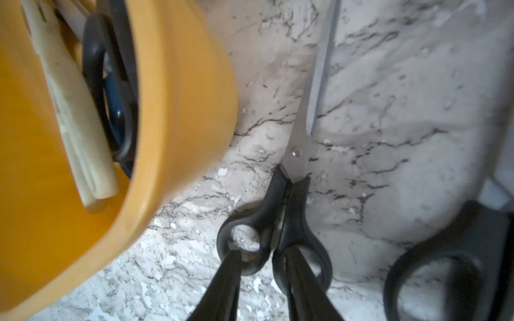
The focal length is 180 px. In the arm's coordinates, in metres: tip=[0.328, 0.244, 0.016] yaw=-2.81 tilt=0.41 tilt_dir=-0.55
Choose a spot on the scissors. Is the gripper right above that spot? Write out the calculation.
Scissors: pixel (290, 176)
Where the gripper would land: (262, 253)
Gap right in the picture ~ 0.015 m
Gap up in the picture ~ 0.043 m
Picture right, in the arm's axes = (cos(yaw), sin(yaw)) = (cos(-2.81), sin(-2.81)) = (-0.946, -0.326)
Picture up, in the arm's axes = (-sin(yaw), cos(yaw)) = (0.326, -0.946)
Move = gap right * picture right + gap up * picture up = 0.015 * (-0.946, -0.326) + 0.043 * (0.326, -0.946) = (0.000, -0.046) m
Target = tip + move = (0.328, 0.244) + (0.000, -0.046) = (0.328, 0.198) m
Distance to move = sqrt(0.000**2 + (-0.046)**2) = 0.046 m
Lined up (within 0.02 m)? 0.046 >= 0.02, so no
